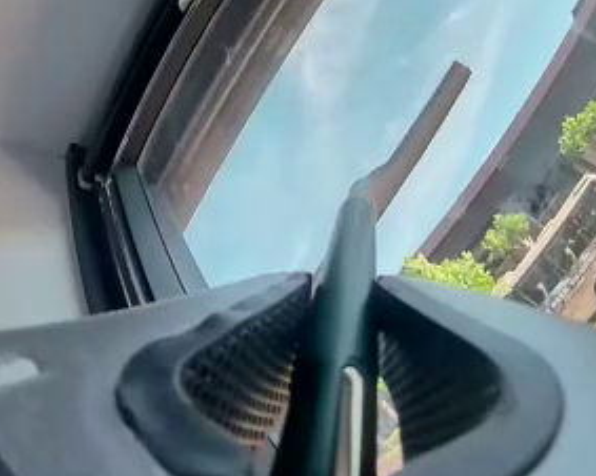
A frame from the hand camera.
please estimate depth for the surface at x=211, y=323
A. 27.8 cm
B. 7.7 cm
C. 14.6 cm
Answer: B. 7.7 cm
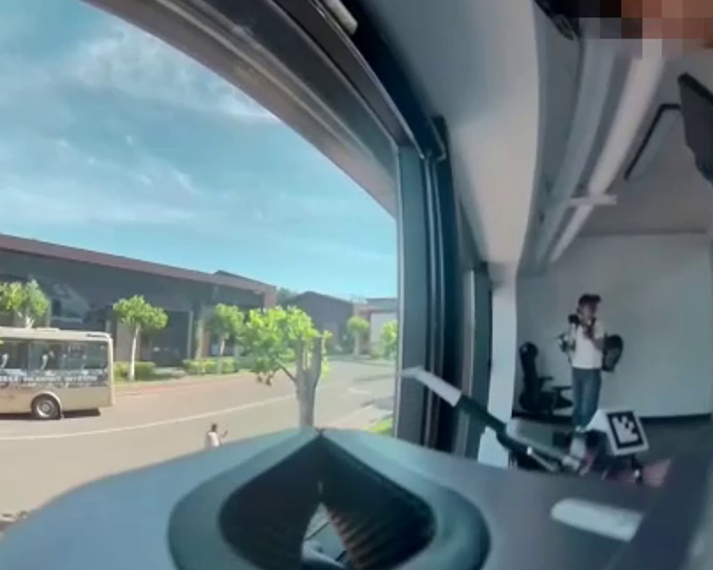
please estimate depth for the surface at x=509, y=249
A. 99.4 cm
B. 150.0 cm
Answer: B. 150.0 cm
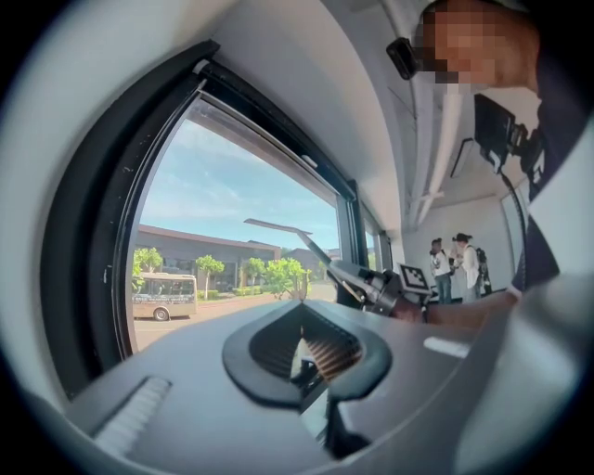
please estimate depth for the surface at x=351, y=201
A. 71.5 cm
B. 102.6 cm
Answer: A. 71.5 cm
